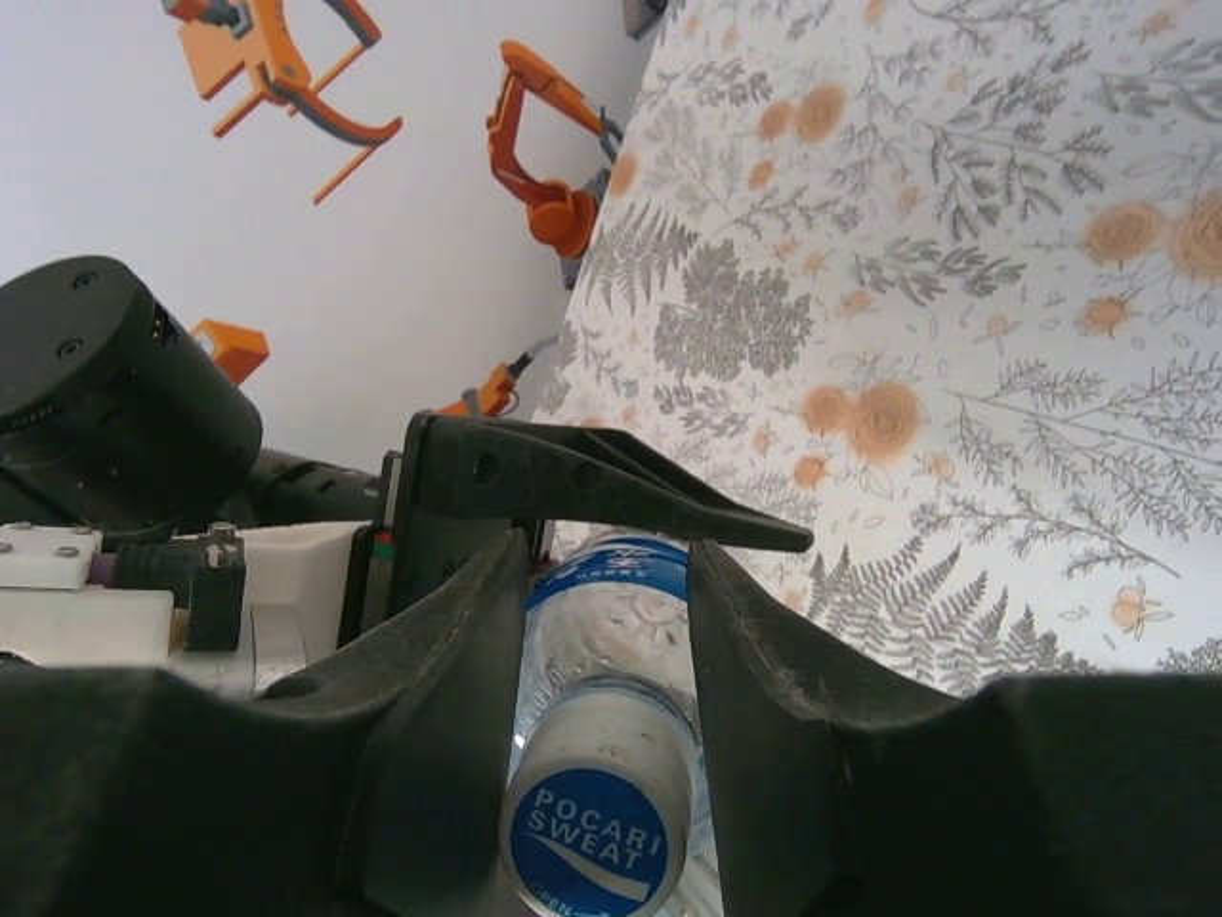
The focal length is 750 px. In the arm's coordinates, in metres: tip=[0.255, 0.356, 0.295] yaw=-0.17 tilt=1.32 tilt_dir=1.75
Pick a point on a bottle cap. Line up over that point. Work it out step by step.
Bottle cap: at (583, 831)
Spot straight below the gripper: (1139, 616)
Offset right in the image ≈ 0.019 m (measured in the arm's xy plane; from this camera angle, the point appears left of the landing spot)
Offset up in the image ≈ -0.045 m
Image right, in the arm's axes = (cos(yaw), sin(yaw)) = (cos(-0.17), sin(-0.17)) = (0.986, -0.169)
Image up, in the arm's axes = (-sin(yaw), cos(yaw)) = (0.169, 0.986)
Move = offset right * image right + offset up * image up = 0.019 * (0.986, -0.169) + (-0.045) * (0.169, 0.986) = (0.011, -0.048) m
New position = tip + move = (0.255, 0.356) + (0.011, -0.048) = (0.266, 0.308) m
Length of the move = sqrt(0.011^2 + (-0.048)^2) = 0.049 m
Lined up before the move (within 0.02 m)? 0.049 >= 0.02, so no
